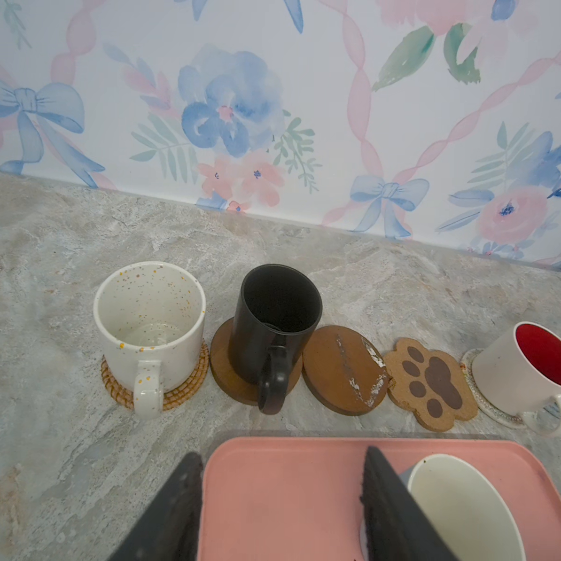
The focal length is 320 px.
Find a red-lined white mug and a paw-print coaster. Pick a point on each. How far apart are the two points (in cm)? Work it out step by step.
Red-lined white mug: pixel (517, 377), depth ≈ 36.5 cm
Paw-print coaster: pixel (431, 385), depth ≈ 40.1 cm
Gap in the image plane ≈ 8.5 cm
Depth gap = 40.1 - 36.5 = 3.6 cm
Total distance = √(gap in the image plane² + depth gap²) = √(8.5² + 3.6²) = 9.2 cm
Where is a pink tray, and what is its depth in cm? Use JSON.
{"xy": [297, 485], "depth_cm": 29.5}
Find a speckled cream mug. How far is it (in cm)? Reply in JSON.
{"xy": [150, 324], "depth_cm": 34.7}
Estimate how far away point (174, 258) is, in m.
0.44
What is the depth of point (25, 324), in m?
0.33
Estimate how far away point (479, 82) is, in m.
0.46
